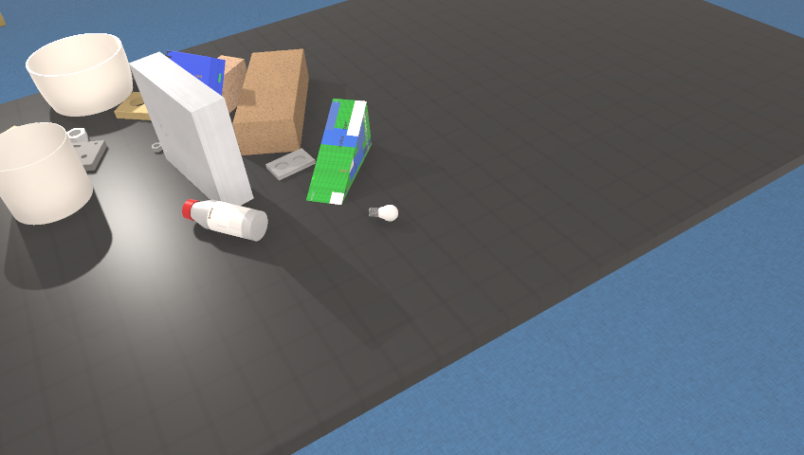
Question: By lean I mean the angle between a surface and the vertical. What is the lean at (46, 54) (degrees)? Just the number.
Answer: 1

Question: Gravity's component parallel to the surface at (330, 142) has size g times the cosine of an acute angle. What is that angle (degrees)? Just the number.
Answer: 62

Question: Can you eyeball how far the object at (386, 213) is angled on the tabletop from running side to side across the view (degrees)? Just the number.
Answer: 8

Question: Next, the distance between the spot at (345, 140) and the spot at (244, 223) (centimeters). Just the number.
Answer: 21.4

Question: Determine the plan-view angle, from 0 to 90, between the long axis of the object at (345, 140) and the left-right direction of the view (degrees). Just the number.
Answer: 75

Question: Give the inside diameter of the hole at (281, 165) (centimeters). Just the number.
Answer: 2.2

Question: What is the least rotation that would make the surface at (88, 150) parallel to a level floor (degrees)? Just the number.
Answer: 1

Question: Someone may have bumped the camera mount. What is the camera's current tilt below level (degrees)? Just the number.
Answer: 42

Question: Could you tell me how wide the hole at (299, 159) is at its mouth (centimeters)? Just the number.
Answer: 2.2

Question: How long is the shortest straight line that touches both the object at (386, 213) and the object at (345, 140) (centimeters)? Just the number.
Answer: 5.5

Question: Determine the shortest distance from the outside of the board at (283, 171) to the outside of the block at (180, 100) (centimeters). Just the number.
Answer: 5.2

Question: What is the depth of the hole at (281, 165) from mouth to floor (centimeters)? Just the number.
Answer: 0.4

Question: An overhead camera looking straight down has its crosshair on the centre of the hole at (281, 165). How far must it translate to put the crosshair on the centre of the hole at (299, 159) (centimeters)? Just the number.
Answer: 3.1

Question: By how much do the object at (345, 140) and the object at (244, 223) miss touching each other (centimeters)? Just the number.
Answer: 7.6

